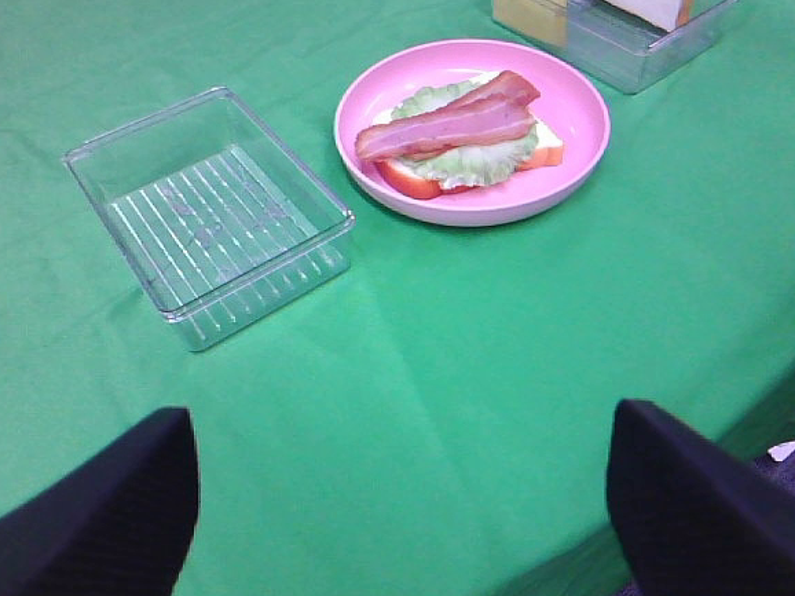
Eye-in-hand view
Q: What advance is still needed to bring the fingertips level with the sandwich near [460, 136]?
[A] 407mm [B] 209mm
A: [A]
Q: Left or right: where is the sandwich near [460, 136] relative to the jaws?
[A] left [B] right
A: [B]
